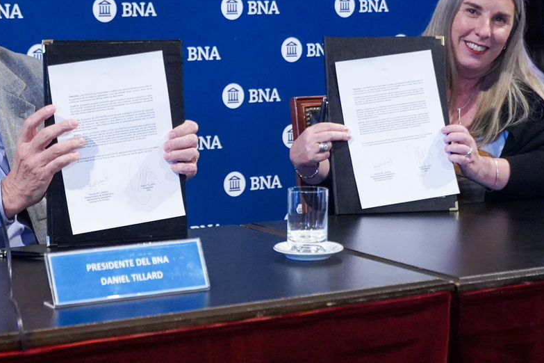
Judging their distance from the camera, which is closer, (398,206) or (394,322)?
(394,322)

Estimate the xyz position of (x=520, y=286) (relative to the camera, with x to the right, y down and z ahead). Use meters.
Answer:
(0.40, 0.17, 1.46)

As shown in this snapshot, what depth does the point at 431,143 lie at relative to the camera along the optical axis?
6.57 ft

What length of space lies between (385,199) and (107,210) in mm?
705

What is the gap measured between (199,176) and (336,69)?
69.6 inches

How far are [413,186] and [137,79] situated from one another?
28.9 inches

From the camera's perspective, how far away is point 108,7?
3.37 meters

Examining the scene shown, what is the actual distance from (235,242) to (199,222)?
1.96 meters

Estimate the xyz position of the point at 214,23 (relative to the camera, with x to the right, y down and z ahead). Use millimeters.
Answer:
(-243, -665, 3560)

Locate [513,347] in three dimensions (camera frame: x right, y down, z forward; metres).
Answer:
(0.39, 0.27, 1.47)

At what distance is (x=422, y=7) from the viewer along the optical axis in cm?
400

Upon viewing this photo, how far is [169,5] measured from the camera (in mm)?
3475

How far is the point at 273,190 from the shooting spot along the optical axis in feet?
12.4

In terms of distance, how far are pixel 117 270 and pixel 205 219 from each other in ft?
7.84

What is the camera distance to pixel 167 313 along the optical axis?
119cm

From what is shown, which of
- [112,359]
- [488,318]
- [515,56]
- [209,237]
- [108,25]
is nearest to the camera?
[112,359]

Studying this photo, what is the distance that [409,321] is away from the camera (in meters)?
1.37

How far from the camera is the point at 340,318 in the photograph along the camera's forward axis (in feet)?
4.33

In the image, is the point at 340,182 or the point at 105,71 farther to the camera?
the point at 340,182

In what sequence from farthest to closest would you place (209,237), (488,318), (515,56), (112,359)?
(515,56) → (209,237) → (488,318) → (112,359)

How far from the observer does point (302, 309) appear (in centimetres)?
128

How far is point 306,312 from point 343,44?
834 millimetres

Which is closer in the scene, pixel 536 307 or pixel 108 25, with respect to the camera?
pixel 536 307
